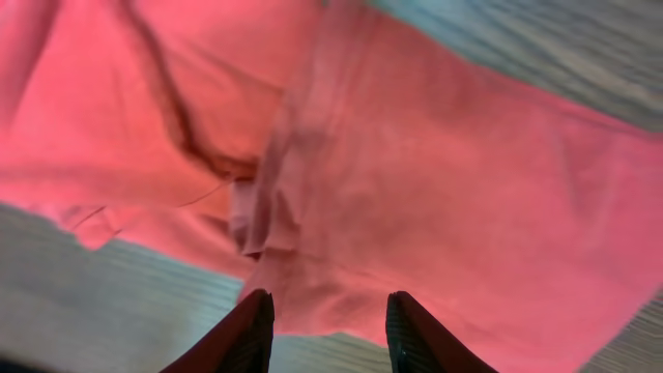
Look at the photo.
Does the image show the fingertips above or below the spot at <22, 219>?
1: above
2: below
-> 2: below
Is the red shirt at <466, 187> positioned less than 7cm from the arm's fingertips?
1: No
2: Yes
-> 1: No
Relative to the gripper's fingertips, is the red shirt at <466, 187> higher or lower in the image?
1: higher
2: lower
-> 1: higher
